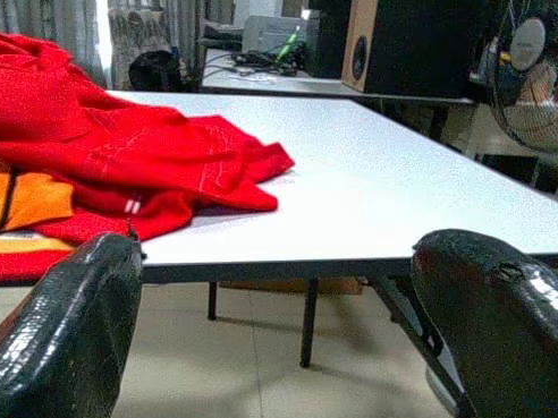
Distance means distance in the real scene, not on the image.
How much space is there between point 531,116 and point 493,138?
23.5 cm

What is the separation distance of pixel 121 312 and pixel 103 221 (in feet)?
0.883

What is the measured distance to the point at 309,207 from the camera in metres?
0.428

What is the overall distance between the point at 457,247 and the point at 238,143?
1.506 ft

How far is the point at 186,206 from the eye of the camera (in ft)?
1.206

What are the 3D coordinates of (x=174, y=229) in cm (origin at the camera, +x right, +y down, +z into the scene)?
(-8.3, 1.6, 35.5)

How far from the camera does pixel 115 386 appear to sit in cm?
8.3

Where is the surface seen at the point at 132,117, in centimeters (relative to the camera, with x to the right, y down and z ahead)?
(-15.3, -9.6, 46.7)

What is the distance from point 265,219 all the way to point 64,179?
166 mm

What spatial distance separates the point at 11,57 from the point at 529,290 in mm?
445

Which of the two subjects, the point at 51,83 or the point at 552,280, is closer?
the point at 552,280

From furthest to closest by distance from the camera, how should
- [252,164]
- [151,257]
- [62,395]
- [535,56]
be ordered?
[535,56] > [252,164] > [151,257] > [62,395]

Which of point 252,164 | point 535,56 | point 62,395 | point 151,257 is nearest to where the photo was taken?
point 62,395

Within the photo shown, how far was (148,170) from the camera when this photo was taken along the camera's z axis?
1.233 ft

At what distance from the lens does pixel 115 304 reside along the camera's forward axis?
8.0 cm

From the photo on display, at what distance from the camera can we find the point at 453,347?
0.093 m

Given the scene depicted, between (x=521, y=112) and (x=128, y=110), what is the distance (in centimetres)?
86.8

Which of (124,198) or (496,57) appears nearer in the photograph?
(124,198)

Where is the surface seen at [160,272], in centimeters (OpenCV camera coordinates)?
(-8.2, 4.4, 31.1)

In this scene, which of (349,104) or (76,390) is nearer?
(76,390)

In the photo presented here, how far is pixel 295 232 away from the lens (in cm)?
37.4

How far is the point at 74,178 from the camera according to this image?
35.0 centimetres

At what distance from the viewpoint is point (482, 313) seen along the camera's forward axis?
81 mm
